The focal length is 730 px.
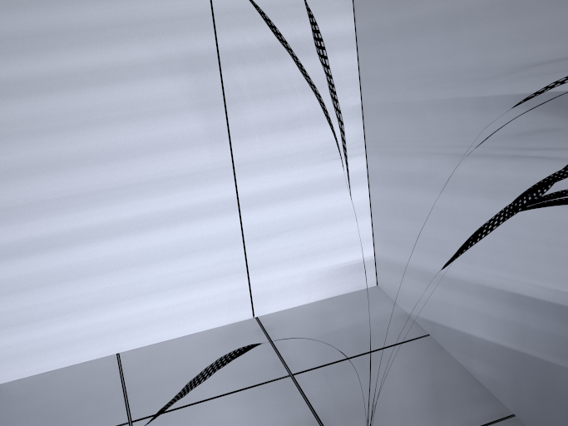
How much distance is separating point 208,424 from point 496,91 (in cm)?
151

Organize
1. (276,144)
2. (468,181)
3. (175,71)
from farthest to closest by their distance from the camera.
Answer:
(276,144) → (175,71) → (468,181)

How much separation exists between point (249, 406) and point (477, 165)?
3.91 ft

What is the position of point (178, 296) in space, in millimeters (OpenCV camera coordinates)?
(-447, 352, 3212)

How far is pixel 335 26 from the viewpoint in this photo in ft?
10.0

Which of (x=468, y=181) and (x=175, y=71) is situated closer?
(x=468, y=181)

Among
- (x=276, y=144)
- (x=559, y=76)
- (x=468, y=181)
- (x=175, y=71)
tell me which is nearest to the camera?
(x=559, y=76)

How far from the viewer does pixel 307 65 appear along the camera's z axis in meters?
3.07

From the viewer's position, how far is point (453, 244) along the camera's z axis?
2.63m

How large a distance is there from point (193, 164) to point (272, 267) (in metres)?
0.60

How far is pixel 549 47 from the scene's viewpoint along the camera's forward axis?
1.85 meters

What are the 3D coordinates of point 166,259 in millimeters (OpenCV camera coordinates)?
(-488, 189, 3146)

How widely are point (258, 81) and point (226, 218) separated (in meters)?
0.60

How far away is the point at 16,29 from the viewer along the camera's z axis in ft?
8.89

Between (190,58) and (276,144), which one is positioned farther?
(276,144)

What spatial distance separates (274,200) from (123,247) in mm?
657

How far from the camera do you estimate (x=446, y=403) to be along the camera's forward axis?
258 cm

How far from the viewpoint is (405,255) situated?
3.08 meters

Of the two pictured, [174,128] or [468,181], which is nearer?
[468,181]

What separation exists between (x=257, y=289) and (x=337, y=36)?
1165 millimetres

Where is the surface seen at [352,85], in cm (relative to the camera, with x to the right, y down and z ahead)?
(30, -56, 315)

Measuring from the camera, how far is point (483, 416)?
2.48 m

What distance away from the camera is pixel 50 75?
2.79 metres
